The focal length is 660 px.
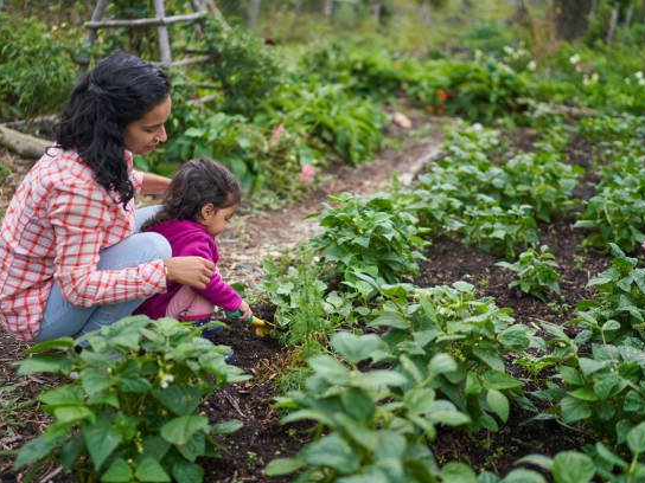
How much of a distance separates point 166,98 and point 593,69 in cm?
864

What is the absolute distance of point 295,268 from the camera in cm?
392

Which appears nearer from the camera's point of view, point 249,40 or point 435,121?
point 249,40

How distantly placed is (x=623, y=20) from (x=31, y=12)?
1204 cm

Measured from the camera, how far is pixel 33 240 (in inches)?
95.9

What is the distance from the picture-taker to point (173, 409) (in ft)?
6.43

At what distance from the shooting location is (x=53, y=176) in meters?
2.35

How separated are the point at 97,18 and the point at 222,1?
110 inches

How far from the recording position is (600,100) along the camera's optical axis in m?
7.66

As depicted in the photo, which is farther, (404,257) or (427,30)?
(427,30)

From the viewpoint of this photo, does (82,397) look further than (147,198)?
No

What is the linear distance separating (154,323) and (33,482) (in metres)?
0.67

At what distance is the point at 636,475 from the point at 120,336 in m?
1.50

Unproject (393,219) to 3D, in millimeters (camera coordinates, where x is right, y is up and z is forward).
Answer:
(388, 121, 3656)

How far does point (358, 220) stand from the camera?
3.45m

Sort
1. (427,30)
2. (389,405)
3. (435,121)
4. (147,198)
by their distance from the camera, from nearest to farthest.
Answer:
1. (389,405)
2. (147,198)
3. (435,121)
4. (427,30)

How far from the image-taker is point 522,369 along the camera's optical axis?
9.39 feet

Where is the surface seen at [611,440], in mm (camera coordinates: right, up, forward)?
(1005, -696, 2314)

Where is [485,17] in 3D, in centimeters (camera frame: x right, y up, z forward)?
(496, 684, 2021)

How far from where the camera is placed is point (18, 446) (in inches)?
90.8

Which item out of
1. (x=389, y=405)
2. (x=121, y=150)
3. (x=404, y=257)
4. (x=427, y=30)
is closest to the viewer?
(x=389, y=405)

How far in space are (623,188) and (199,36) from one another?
12.6 feet

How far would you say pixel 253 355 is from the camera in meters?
2.92
